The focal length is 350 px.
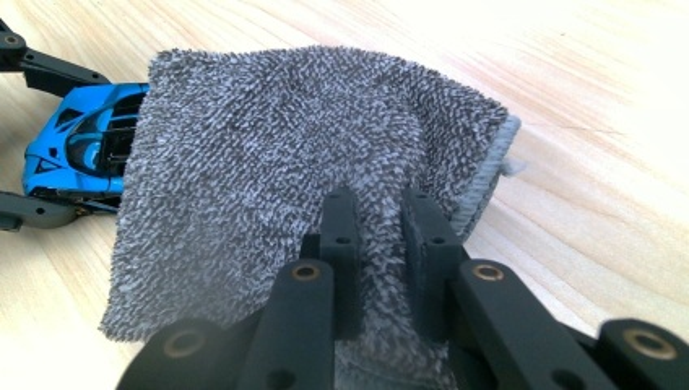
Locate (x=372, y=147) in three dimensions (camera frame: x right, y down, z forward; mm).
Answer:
(9, -15, 112)

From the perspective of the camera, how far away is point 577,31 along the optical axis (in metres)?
0.184

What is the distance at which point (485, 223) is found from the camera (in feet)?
0.495

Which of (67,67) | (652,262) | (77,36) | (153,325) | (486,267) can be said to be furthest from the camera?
(77,36)

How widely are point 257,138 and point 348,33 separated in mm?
111

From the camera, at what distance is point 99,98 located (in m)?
0.178

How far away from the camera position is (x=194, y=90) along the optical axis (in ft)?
0.485

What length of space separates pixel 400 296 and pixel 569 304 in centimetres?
9.3

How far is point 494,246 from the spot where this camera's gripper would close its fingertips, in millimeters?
66

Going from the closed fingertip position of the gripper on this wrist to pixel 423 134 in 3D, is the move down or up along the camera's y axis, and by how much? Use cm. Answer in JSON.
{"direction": "up", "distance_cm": 2.6}

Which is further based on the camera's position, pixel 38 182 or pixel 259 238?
pixel 38 182

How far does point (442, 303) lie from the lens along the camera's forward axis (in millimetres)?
75

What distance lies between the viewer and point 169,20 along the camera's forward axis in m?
0.231

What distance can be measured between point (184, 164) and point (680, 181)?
7.76 inches

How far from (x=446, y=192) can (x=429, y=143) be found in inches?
0.85

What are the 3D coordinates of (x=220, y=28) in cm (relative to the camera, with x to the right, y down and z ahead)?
(-7.8, -10.4, 22.1)

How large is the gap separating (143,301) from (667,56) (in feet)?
0.806

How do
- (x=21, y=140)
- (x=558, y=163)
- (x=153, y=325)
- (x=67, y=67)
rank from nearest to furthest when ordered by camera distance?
(x=153, y=325), (x=558, y=163), (x=67, y=67), (x=21, y=140)

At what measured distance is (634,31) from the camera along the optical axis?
179 mm

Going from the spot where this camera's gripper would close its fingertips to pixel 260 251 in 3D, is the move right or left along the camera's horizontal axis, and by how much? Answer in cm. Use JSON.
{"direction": "left", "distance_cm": 3.3}

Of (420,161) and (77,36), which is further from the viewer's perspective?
(77,36)

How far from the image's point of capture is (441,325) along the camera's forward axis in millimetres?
75

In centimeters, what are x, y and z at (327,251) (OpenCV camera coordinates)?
(-0.3, 1.2, 7.3)

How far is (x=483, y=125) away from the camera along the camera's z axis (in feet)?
0.352

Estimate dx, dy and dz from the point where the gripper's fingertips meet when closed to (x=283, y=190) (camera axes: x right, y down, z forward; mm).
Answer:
(-28, -8, 2)

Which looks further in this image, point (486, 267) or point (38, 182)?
point (38, 182)

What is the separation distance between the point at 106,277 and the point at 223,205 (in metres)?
0.095
